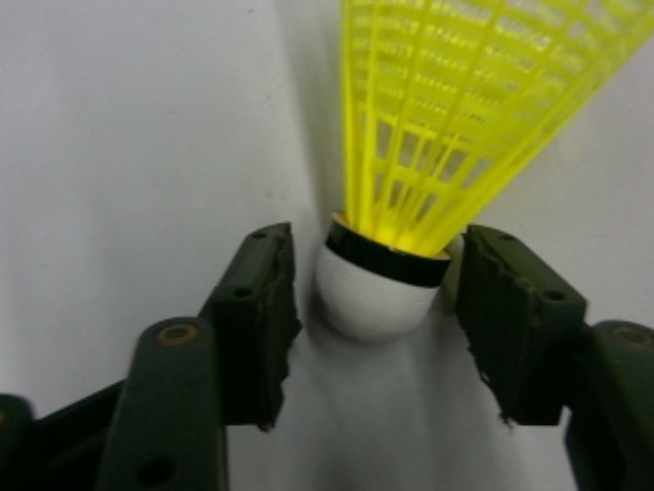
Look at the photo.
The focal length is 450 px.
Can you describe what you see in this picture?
A yellow plastic shuttlecock with a white base and a black band sits between two dark gripper fingers against a plain, pale surface.

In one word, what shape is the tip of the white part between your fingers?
Rounded

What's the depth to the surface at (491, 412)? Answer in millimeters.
105

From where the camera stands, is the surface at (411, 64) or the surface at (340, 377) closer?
surface at (411, 64)

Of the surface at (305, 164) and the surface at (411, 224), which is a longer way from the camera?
surface at (305, 164)

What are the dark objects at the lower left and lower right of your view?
The gripper's fingers

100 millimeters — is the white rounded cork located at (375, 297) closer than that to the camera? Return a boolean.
true

